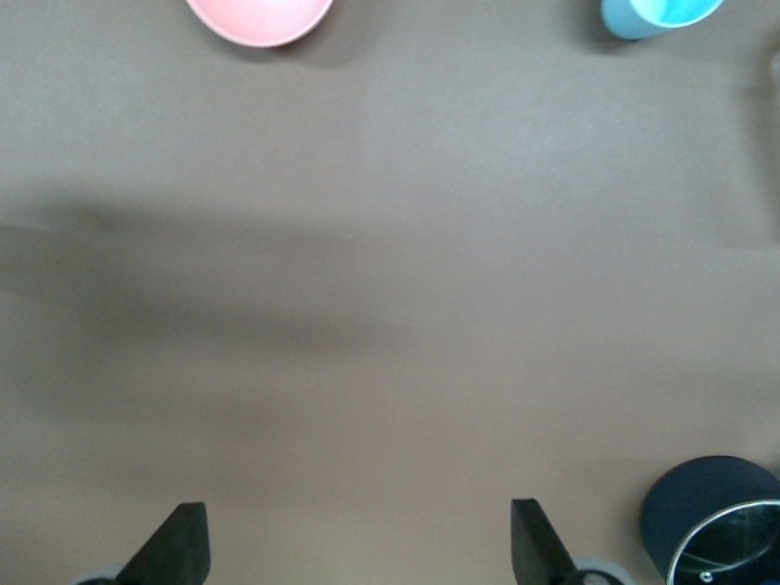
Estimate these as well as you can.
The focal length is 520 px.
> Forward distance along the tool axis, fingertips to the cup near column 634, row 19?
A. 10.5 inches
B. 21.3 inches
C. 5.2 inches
A
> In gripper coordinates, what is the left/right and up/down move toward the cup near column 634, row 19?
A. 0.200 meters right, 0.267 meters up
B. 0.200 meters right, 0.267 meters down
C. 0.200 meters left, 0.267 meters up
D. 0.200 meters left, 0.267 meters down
A
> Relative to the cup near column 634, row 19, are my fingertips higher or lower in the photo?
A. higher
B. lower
B
